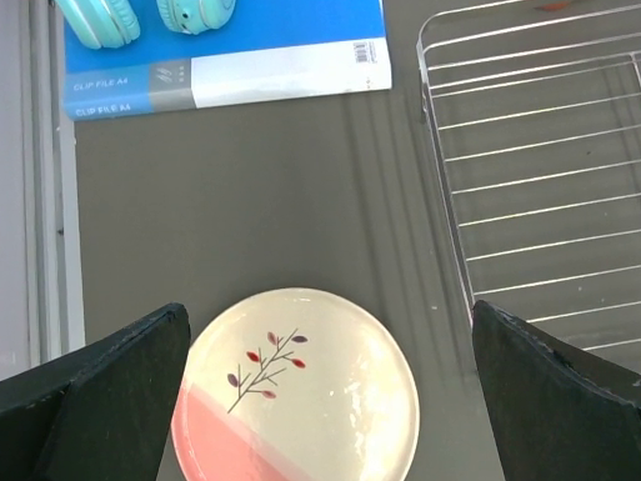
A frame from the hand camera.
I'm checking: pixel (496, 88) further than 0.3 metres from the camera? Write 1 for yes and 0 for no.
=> 1
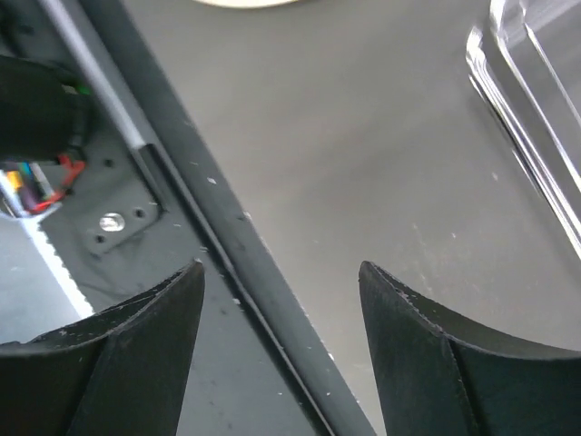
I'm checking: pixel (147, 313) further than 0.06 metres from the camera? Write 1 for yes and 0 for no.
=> 1
